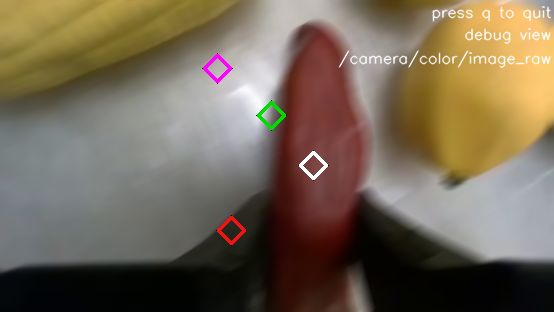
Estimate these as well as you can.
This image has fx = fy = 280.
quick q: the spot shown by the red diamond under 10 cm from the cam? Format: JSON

{"estimate": true}

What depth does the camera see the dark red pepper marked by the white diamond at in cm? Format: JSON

{"estimate_cm": 9.1}

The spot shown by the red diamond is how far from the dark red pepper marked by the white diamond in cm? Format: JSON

{"estimate_cm": 3.3}

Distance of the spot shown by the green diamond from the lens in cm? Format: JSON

{"estimate_cm": 12.9}

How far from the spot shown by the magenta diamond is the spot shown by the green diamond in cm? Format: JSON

{"estimate_cm": 3.2}

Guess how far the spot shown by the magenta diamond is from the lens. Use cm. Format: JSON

{"estimate_cm": 12.6}

